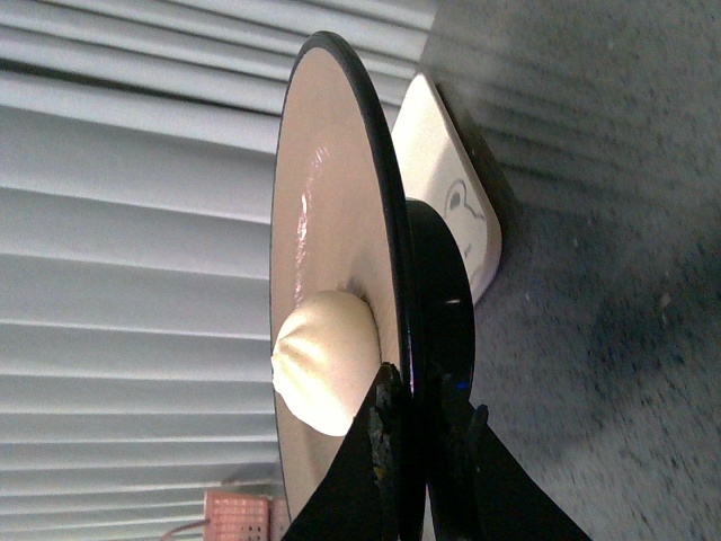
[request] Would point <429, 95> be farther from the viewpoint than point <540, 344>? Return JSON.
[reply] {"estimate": true}
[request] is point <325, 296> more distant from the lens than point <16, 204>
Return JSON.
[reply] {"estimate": false}
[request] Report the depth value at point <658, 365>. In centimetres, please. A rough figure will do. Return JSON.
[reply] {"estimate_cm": 17}
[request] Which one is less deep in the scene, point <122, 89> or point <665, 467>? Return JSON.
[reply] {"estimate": "point <665, 467>"}
